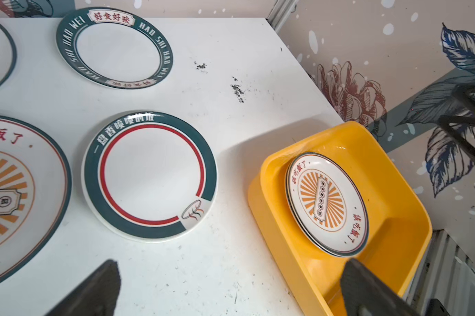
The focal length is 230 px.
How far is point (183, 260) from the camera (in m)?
0.30
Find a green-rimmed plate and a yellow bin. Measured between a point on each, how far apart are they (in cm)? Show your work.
Green-rimmed plate: pixel (149, 170), depth ≈ 33.7 cm
Yellow bin: pixel (400, 222), depth ≈ 48.1 cm
Difference across the image ≈ 48.5 cm
Depth difference = 48.1 − 33.7 = 14.4 cm
Total distance = √(difference across the image² + depth difference²) = √(48.5² + 14.4²) = 50.6 cm
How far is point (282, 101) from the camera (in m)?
0.56
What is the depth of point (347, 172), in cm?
53.1
